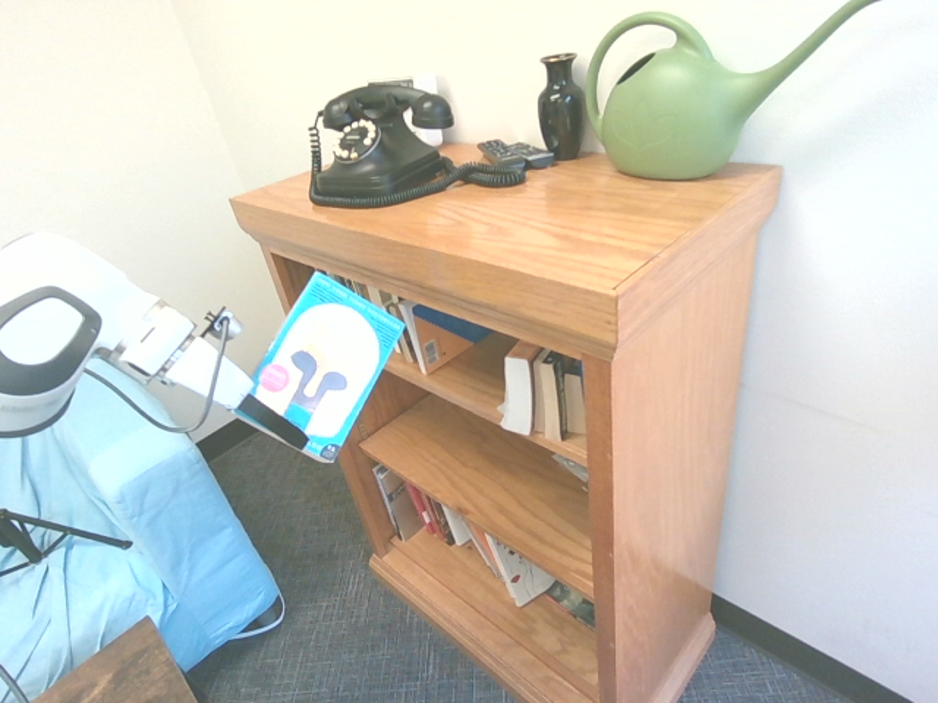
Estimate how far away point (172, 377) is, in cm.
56.1
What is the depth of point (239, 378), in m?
0.583
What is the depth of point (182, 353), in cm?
57.1
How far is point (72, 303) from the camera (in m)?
0.549
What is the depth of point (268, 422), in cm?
66.9
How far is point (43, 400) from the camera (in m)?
0.533
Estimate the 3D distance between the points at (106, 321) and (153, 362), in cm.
7.3
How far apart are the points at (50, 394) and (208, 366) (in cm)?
13.6
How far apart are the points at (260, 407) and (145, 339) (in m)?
0.140
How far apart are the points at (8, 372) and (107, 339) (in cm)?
9.2
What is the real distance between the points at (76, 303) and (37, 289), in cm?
3.5
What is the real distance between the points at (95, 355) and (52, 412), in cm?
7.2
